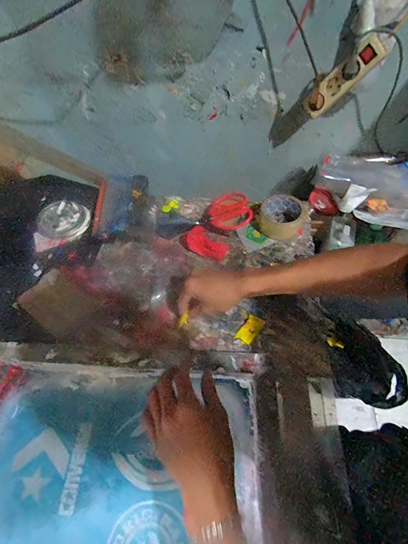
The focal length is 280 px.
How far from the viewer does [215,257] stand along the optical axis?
57.0cm

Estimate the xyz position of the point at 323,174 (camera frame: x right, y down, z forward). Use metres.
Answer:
(0.344, -0.282, 0.805)

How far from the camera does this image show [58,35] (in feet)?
2.188

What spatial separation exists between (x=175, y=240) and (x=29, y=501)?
0.469m

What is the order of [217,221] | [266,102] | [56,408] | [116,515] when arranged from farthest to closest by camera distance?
[266,102]
[217,221]
[56,408]
[116,515]

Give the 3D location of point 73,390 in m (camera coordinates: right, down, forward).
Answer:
(-0.208, 0.189, 0.444)

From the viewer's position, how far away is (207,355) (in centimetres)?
42.6

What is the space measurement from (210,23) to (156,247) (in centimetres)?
52.1

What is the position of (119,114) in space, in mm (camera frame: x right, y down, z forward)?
(-254, -471, 834)

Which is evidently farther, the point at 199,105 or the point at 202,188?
the point at 202,188

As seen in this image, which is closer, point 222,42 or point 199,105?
point 222,42

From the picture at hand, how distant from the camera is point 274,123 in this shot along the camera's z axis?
818mm

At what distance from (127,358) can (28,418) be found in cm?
17.1

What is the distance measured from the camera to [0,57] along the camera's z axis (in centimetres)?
68.1

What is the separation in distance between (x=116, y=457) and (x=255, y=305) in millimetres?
315

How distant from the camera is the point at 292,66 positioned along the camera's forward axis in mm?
668

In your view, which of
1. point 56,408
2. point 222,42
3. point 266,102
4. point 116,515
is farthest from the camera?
point 266,102

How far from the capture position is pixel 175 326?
0.494 meters

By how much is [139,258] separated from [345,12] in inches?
25.93

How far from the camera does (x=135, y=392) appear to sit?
43.7 cm

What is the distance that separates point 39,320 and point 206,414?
34.5cm

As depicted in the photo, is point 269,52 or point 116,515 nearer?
point 116,515

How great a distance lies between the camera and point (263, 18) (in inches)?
24.02
